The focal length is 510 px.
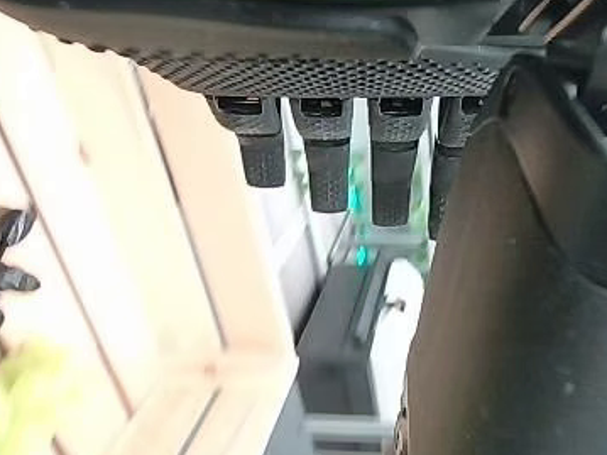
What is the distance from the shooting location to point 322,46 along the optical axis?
0.062 metres

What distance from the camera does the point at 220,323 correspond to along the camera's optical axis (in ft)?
1.367

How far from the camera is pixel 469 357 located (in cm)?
6.3

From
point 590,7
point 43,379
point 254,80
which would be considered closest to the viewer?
point 590,7

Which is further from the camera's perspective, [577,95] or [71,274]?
[71,274]

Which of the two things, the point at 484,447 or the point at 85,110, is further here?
the point at 85,110

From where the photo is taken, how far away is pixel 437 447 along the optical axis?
71mm

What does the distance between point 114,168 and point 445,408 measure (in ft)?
1.070

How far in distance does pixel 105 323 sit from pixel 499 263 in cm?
35.0

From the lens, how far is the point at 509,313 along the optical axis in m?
0.056

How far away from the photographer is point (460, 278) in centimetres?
6.3

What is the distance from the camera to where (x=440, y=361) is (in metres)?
0.069

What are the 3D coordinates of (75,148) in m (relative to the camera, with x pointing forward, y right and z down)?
(0.334, -0.137, -0.048)

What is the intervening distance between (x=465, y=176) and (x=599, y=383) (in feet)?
0.092

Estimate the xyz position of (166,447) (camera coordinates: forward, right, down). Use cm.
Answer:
(35.3, -9.0, 14.9)

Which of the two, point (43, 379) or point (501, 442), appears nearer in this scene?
point (501, 442)

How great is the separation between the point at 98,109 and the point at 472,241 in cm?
32.4

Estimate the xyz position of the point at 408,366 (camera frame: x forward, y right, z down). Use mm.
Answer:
(80, 17, 22)

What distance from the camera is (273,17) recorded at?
5.8 centimetres

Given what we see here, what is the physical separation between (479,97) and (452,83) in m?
0.016

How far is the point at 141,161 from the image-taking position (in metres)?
0.360

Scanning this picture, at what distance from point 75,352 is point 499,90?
338 mm

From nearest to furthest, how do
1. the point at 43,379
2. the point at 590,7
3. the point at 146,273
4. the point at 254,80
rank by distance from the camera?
1. the point at 590,7
2. the point at 254,80
3. the point at 43,379
4. the point at 146,273
